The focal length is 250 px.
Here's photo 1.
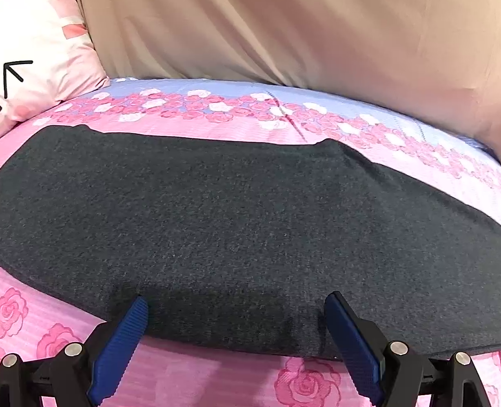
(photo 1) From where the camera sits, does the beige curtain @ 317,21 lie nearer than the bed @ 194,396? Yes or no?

No

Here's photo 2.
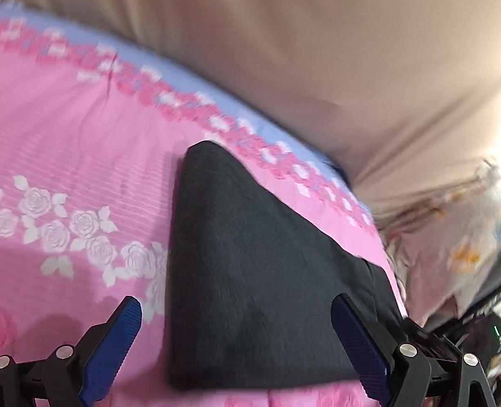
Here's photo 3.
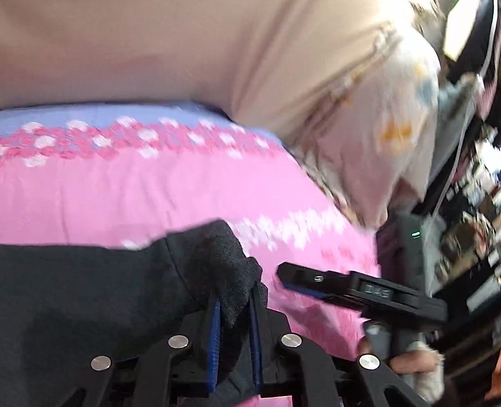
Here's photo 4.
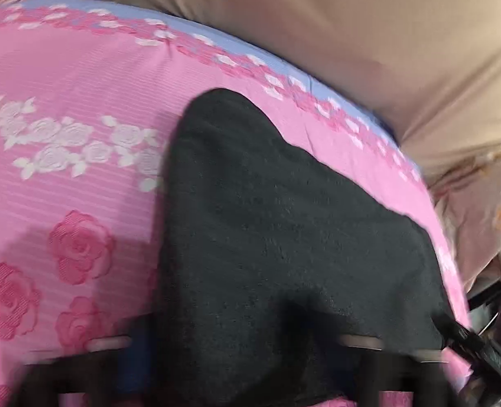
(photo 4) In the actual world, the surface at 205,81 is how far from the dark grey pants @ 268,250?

~0.224 m

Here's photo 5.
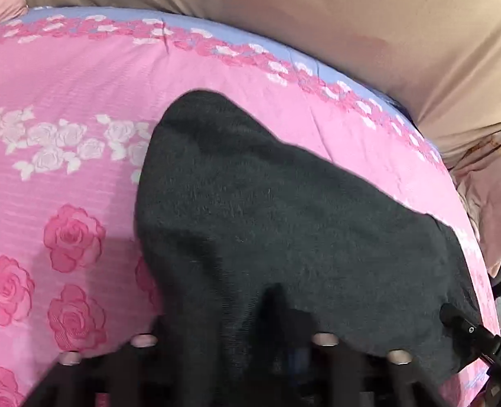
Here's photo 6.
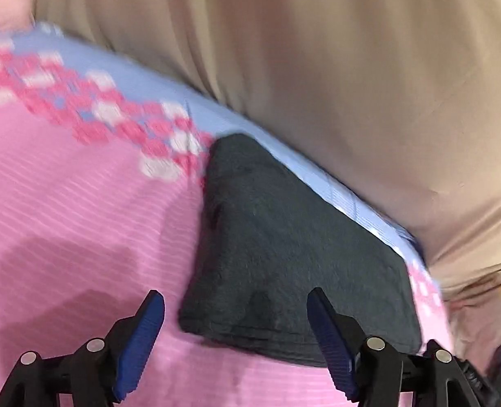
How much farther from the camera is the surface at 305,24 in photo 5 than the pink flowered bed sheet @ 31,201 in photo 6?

0.272 m

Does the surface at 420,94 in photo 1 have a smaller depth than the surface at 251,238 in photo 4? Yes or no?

No

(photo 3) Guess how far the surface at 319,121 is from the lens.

~0.725 m

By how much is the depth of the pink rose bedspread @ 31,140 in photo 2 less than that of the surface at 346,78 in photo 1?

0.276 m

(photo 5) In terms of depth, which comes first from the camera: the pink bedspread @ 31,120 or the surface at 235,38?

The pink bedspread @ 31,120

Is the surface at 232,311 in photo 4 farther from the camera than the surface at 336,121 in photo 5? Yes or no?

No

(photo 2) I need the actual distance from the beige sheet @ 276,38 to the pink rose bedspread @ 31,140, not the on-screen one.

~0.377 m

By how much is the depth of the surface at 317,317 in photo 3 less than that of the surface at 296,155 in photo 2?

0.252 m

